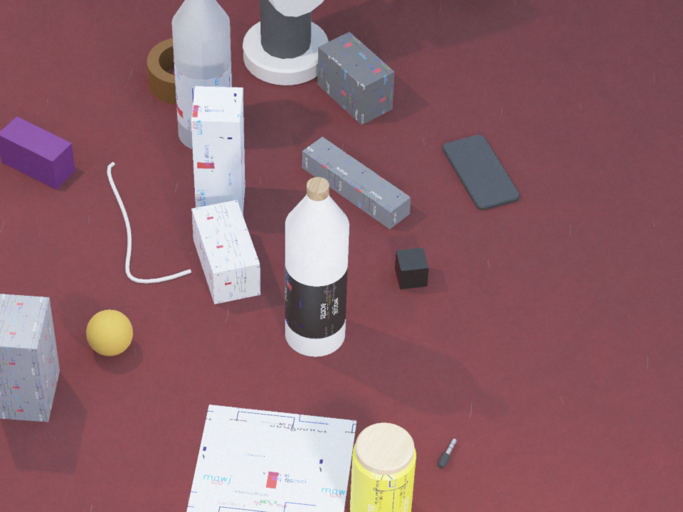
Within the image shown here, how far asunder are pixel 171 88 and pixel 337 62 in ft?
0.899

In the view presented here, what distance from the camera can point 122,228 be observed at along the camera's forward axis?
2.865 metres

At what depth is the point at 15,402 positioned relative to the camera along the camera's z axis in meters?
2.585

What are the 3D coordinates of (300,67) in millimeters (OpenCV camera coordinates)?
(-67, -310, 3068)

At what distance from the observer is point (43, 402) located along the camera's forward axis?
2.581 meters

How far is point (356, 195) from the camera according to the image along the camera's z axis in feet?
9.483

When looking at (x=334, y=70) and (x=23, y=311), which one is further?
(x=334, y=70)

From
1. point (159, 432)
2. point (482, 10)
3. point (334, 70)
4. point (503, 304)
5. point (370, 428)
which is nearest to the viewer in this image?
point (370, 428)

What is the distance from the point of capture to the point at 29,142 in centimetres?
289.4

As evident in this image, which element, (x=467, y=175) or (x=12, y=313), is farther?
(x=467, y=175)

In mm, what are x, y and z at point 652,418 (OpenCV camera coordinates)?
(441, 230, 2642)

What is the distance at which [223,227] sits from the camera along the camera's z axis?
2774 mm

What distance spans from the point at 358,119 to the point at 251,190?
9.07 inches

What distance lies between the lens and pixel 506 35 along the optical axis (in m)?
3.186

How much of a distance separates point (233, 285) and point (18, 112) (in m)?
0.540

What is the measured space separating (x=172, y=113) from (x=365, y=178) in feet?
1.189

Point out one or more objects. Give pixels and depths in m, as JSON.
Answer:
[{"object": "block", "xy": [36, 153], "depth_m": 2.880}, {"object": "cube", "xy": [411, 268], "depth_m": 2.767}]

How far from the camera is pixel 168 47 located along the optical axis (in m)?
3.074
